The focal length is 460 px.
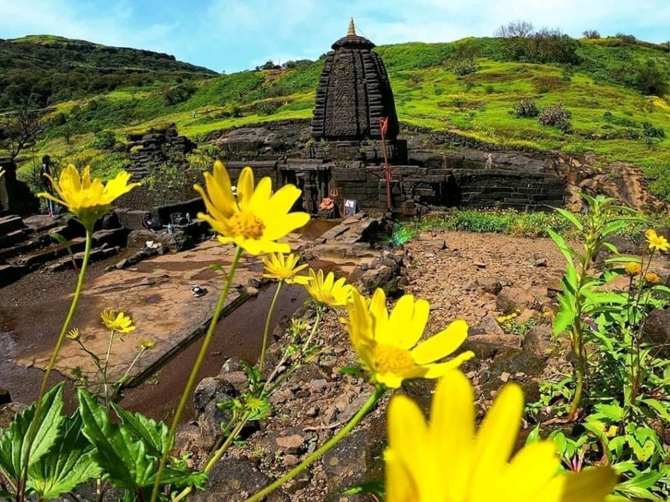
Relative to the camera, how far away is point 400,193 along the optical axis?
12344 mm

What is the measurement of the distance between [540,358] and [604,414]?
1309 millimetres

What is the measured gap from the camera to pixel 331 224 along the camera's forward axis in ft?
39.6

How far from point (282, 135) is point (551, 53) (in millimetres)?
24930

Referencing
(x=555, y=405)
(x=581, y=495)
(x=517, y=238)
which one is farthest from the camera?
(x=517, y=238)

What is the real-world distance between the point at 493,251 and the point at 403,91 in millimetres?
26172

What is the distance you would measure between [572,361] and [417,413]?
2536 mm

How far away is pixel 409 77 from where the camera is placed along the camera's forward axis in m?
34.8

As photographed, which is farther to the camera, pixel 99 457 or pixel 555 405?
pixel 555 405

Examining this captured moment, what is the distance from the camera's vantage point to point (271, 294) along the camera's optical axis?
261 inches

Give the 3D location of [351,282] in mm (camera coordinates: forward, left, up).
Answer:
(6211, -218, -423)

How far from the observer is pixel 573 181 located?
1414cm

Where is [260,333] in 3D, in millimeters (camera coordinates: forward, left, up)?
(5312, 865, -964)

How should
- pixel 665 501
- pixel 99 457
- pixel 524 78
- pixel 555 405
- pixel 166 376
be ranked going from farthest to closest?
1. pixel 524 78
2. pixel 166 376
3. pixel 555 405
4. pixel 665 501
5. pixel 99 457

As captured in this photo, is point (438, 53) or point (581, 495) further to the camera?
point (438, 53)

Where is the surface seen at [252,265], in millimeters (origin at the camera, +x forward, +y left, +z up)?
(7875, 1417, -254)

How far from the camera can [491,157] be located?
16.2m

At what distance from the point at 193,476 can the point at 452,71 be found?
1464 inches

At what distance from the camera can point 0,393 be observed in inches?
140

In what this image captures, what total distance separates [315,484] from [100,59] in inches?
3270

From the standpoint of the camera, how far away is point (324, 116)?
14.4 meters

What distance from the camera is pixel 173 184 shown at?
15305 millimetres

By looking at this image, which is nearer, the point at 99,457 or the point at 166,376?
the point at 99,457
